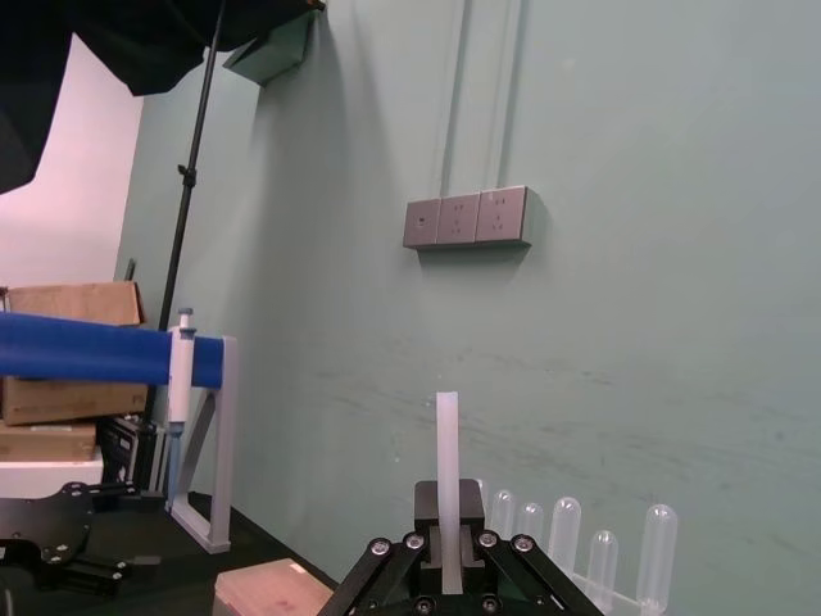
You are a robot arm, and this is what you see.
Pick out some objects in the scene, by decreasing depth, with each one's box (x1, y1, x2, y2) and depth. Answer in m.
- cardboard box: [1, 281, 148, 426], 1.595 m
- cardboard box: [0, 421, 96, 462], 1.568 m
- white box: [0, 448, 103, 498], 1.445 m
- wall power socket: [403, 186, 536, 250], 0.809 m
- pipette: [165, 309, 195, 512], 0.636 m
- cardboard box: [212, 558, 332, 616], 0.483 m
- clear test tube: [489, 489, 516, 540], 0.314 m
- clear test tube: [517, 503, 544, 545], 0.293 m
- clear test tube: [548, 497, 581, 575], 0.274 m
- clear test tube: [585, 530, 618, 615], 0.261 m
- clear test tube: [636, 504, 679, 616], 0.250 m

